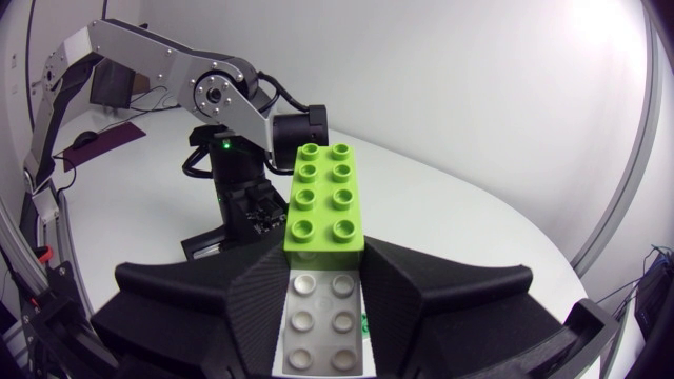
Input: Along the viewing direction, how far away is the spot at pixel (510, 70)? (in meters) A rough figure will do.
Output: About 0.49 m.
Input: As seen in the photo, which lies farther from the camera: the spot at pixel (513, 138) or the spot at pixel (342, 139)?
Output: I think the spot at pixel (342, 139).
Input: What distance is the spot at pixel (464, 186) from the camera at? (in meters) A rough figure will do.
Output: 0.65 m, roughly.
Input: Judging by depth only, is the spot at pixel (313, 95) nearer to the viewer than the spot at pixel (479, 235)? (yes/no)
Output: No.
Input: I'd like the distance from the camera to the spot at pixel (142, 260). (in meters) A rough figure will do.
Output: About 0.28 m from the camera.
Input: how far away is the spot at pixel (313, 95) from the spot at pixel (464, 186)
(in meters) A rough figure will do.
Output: Roughly 0.63 m in a straight line.
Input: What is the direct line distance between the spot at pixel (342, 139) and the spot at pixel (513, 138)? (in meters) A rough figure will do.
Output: Somewhere around 0.57 m.
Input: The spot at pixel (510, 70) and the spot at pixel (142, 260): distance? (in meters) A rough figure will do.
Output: I'd say 0.95 m.
